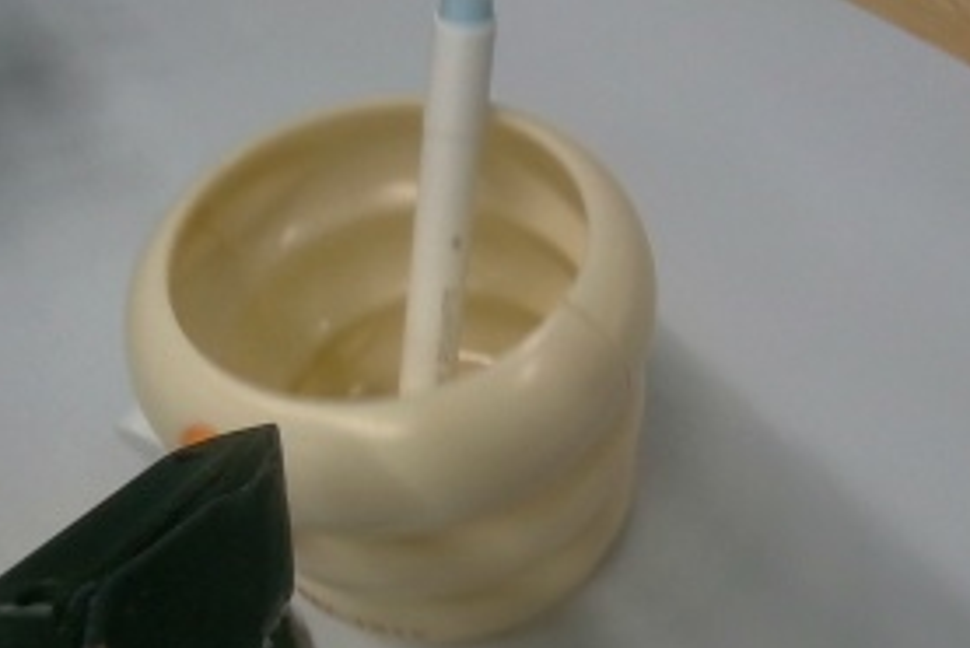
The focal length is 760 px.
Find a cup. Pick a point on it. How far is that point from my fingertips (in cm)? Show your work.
Where the fingertips would meet: at (630, 460), depth ≈ 11.2 cm
Cup: at (460, 481), depth ≈ 12.7 cm
Ahead = object depth - fingertip depth = 12.7 - 11.2 = 1.5 cm
Right of the fingertips ≈ -2.7 cm
Down from the fingertips ≈ 0.4 cm
Distance = √(ahead² + right² + down²) = √(1.5² + (-2.7)² + 0.4²) = 3.1 cm
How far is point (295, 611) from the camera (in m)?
0.203
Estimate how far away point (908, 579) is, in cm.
20.5
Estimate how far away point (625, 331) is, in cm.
13.6
